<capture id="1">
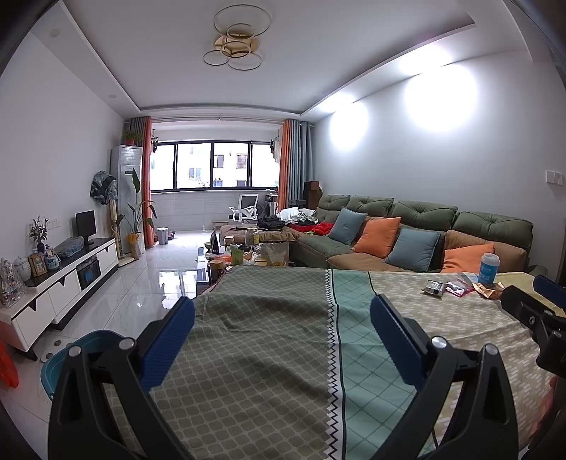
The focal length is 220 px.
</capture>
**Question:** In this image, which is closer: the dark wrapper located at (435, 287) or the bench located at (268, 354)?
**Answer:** the bench

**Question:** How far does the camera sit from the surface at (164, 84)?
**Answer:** 6.3ft

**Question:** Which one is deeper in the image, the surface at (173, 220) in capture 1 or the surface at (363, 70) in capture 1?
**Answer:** the surface at (173, 220) in capture 1

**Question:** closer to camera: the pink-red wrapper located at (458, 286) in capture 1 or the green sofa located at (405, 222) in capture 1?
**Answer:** the pink-red wrapper

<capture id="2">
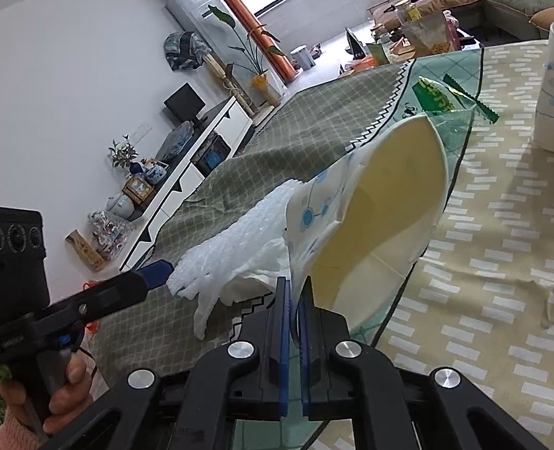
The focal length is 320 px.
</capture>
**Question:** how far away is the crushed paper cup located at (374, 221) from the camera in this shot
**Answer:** 0.4ft

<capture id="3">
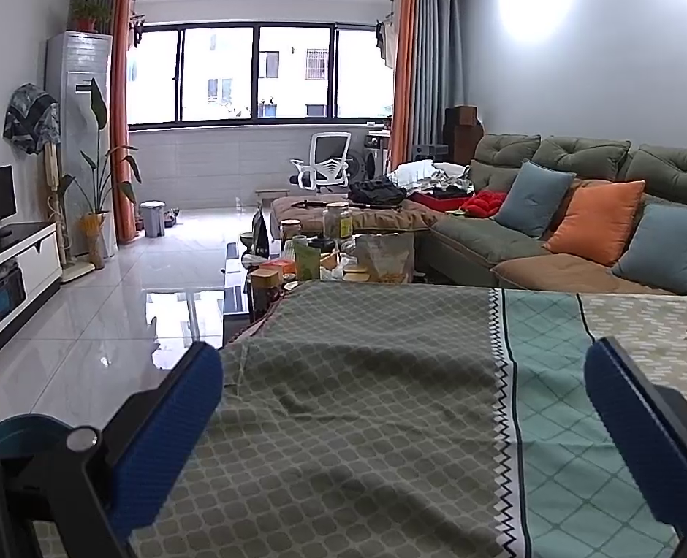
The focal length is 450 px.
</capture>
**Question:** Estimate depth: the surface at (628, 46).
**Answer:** 5.8ft

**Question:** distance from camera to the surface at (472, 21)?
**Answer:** 10.8ft

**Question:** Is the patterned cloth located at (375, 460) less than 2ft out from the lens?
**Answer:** yes

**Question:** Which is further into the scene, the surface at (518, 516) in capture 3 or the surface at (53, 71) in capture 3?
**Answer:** the surface at (53, 71) in capture 3

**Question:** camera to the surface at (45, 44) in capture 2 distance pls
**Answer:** 5.2ft

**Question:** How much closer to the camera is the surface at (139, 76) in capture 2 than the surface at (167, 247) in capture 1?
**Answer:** 2.8ft

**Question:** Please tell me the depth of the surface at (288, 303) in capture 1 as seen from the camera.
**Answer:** 1.0ft

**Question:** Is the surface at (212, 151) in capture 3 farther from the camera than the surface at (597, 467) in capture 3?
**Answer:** yes

